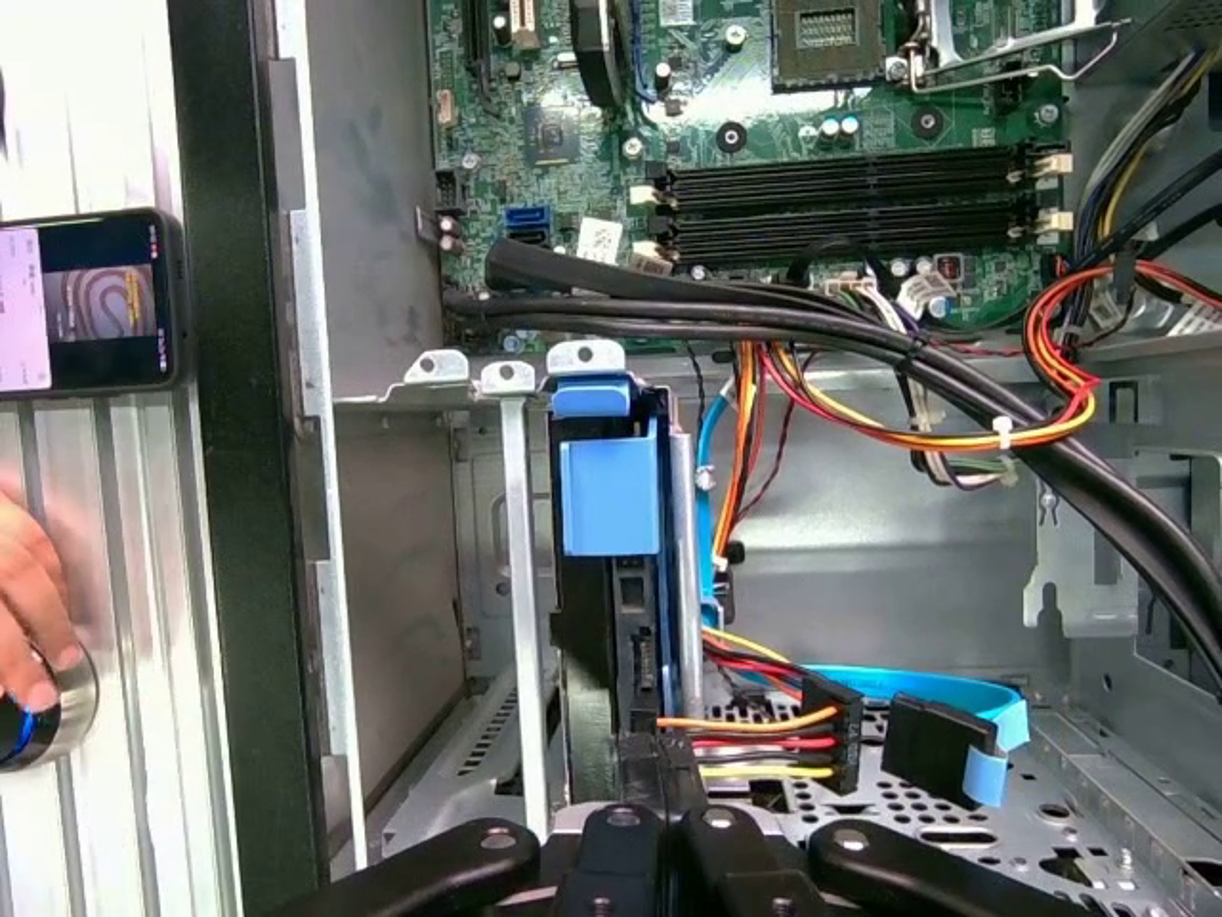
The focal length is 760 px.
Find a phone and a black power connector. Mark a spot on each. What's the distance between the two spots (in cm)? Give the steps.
Phone: at (86, 304), depth ≈ 33.5 cm
Black power connector: at (831, 734), depth ≈ 17.5 cm
Difference in the image plane ≈ 31.7 cm
Depth difference = 33.5 - 17.5 = 16.0 cm
Total distance = √(difference in the image plane² + depth difference²) = √(31.7² + 16.0²) = 35.5 cm
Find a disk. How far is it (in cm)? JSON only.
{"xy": [608, 633], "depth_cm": 17.5}
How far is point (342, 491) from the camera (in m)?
0.220
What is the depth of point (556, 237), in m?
0.306
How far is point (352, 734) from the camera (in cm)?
16.9
